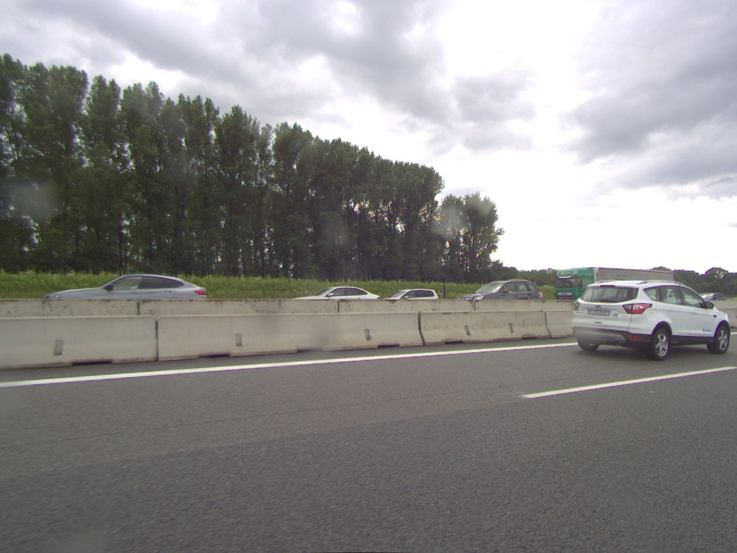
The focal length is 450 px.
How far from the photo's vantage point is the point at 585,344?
29.2 ft

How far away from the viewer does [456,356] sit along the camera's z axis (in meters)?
8.98

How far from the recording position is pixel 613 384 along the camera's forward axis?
23.0 ft

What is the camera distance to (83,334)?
309 inches

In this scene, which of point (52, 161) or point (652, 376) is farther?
point (52, 161)

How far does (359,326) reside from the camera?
34.7 feet

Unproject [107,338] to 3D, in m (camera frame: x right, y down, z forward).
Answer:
(-4.64, 1.07, 8.01)

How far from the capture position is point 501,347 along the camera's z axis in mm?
9999

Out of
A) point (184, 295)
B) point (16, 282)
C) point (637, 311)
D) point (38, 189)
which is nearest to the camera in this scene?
point (637, 311)

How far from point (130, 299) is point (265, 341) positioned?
5.14 meters

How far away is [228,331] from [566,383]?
20.4ft

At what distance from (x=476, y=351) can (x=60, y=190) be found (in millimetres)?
87441

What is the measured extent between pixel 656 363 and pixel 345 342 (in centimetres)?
617

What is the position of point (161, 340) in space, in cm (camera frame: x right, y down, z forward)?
(-386, 115, 842)

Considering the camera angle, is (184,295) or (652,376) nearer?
(652,376)

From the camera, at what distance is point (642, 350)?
10410 mm

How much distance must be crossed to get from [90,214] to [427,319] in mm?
80213

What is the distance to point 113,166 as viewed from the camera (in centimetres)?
7229

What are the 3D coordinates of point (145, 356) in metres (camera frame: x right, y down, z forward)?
(-4.05, 1.40, 8.20)

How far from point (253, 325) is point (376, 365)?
9.67ft

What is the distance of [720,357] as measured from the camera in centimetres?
932

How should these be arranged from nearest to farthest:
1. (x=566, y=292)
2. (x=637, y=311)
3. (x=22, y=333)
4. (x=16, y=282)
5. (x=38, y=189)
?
1. (x=22, y=333)
2. (x=566, y=292)
3. (x=637, y=311)
4. (x=16, y=282)
5. (x=38, y=189)

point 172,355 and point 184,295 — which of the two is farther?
point 184,295
